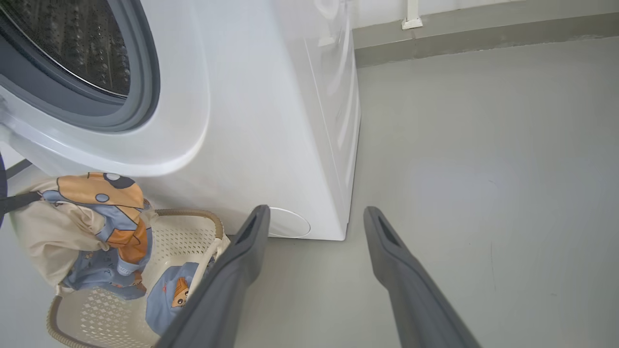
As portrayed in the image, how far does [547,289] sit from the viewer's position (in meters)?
0.319

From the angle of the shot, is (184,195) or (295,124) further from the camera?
(184,195)

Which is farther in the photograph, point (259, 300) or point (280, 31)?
point (259, 300)

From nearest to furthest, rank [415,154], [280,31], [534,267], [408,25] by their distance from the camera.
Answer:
[280,31] → [534,267] → [415,154] → [408,25]

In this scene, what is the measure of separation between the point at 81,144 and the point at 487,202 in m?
0.705

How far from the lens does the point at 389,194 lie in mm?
497

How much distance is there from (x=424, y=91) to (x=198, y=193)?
2.196 feet

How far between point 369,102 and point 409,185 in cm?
34.6

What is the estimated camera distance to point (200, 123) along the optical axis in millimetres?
289

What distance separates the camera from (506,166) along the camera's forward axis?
1.534 feet

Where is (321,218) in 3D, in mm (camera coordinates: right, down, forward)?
(21, 73, 380)

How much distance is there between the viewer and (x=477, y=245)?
38.5 cm

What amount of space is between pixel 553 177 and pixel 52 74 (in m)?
0.857

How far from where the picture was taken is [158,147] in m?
0.353

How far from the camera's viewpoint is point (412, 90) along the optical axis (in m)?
0.726

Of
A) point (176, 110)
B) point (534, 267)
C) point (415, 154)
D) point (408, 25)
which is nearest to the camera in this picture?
point (176, 110)

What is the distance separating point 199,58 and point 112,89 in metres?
0.258

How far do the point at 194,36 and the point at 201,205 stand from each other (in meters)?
0.298

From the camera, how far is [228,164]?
0.322 metres

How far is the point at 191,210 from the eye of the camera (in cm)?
42.7

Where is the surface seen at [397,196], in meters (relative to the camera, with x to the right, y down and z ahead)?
(0.181, 0.050, 0.487)

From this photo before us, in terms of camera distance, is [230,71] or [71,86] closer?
[230,71]

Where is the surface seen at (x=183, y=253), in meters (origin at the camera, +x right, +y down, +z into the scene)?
(-0.262, 0.171, 0.505)
